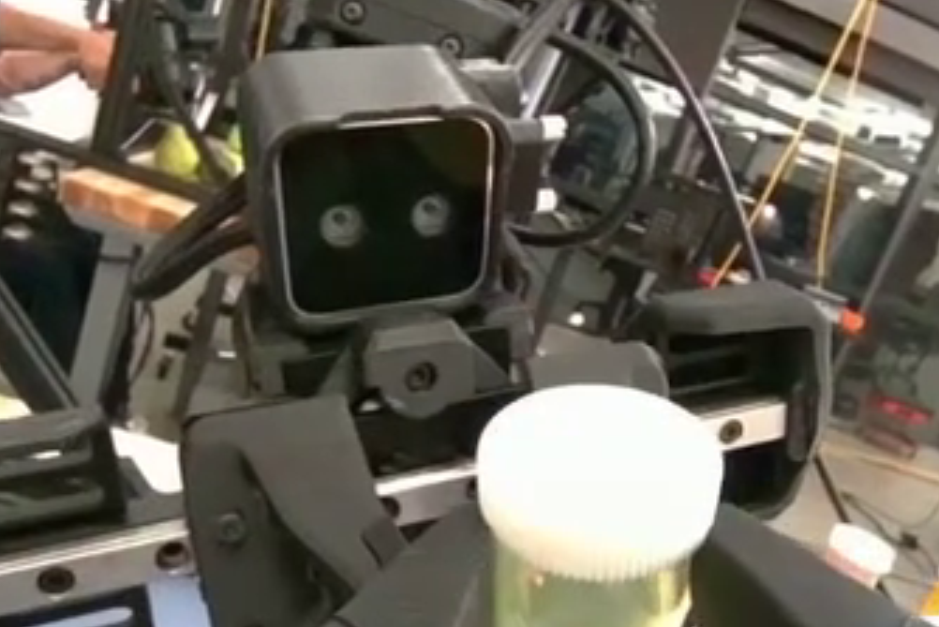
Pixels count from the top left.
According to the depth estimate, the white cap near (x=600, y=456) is 100mm from the camera.
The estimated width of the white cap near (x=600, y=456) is 26mm.
